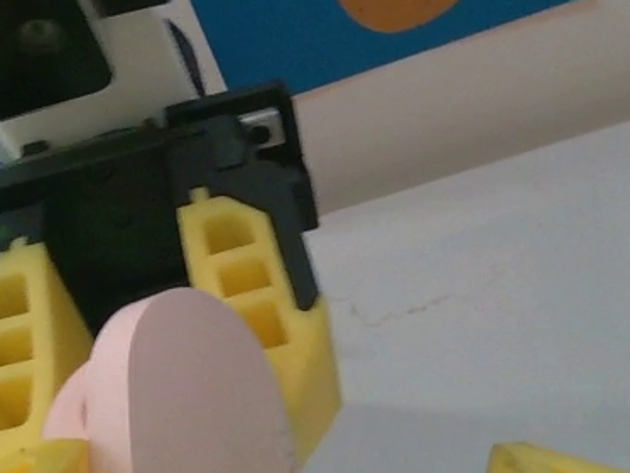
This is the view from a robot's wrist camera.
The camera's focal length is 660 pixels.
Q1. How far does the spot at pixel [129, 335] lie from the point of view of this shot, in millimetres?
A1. 93

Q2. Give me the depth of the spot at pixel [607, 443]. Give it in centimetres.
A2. 45.0

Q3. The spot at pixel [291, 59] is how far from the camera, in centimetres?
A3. 73.0

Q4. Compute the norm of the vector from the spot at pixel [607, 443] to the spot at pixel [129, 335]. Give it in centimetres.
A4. 43.8

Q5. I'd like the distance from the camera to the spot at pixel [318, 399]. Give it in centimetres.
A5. 13.5

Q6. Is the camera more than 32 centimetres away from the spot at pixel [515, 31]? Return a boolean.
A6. True

